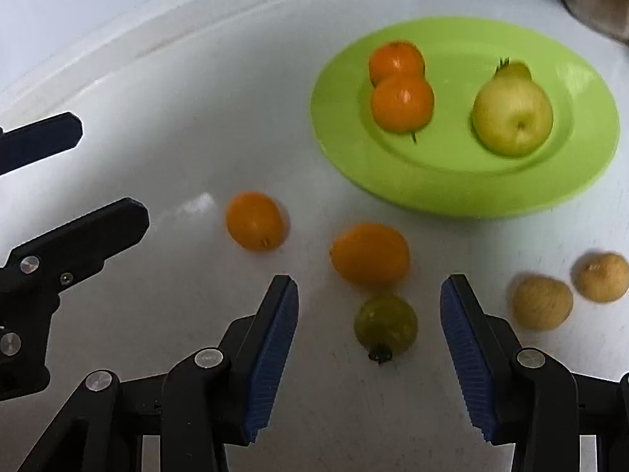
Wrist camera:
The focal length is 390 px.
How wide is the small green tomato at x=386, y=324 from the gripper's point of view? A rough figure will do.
approx. 3 cm
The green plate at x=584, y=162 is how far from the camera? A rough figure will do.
approx. 21 cm
